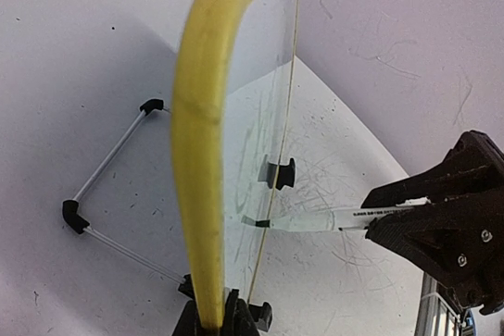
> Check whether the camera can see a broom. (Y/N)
N
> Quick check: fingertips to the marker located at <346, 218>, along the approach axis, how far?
4.2 centimeters
